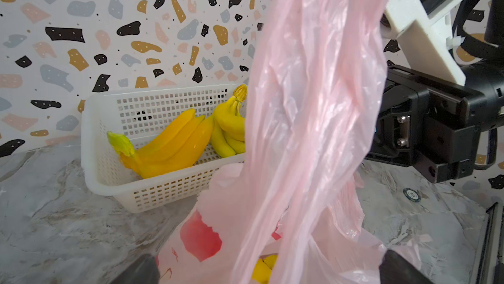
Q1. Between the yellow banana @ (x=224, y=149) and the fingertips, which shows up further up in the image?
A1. the yellow banana @ (x=224, y=149)

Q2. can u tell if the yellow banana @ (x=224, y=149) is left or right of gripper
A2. left

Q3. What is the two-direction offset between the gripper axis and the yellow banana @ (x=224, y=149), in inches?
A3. 3.9 in left and 6.5 in down

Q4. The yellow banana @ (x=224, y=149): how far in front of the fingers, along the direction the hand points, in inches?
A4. 14.5 in

